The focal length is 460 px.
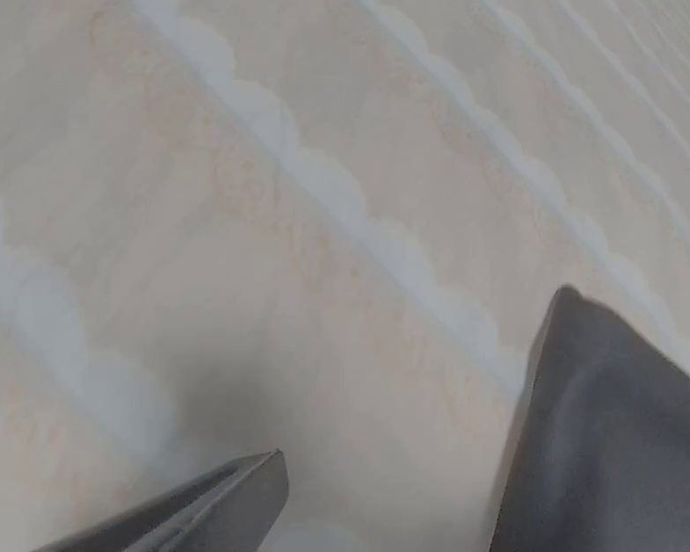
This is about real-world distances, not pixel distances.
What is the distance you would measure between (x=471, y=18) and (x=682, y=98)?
22.6cm

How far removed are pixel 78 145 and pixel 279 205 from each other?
0.178 ft

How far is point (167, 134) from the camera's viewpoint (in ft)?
0.395

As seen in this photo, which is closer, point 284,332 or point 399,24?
point 284,332

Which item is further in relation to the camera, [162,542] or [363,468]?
[363,468]

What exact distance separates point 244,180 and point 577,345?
11.5 cm

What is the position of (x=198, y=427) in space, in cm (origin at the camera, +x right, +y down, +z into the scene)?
(-3.3, 3.3, 10.1)

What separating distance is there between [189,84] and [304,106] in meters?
0.035

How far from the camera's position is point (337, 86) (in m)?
0.148

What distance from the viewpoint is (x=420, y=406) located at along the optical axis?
12.3 centimetres

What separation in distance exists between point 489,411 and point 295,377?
0.194 ft

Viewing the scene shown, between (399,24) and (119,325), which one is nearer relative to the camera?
(119,325)

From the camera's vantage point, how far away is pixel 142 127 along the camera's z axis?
118 mm

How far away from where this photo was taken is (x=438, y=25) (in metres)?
0.178

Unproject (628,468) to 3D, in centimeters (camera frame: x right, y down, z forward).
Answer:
(8.8, 6.6, 12.3)

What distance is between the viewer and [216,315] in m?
0.111

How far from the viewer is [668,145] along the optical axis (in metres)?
0.235

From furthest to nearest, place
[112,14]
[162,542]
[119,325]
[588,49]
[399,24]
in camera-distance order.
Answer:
[588,49] > [399,24] > [112,14] > [119,325] > [162,542]

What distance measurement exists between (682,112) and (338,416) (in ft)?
1.107

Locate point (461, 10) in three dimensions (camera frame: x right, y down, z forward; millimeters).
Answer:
(49, -125, 189)

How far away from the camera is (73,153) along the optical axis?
109 millimetres

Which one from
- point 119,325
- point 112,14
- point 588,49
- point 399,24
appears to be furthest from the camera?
point 588,49

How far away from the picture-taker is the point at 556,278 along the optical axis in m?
0.158
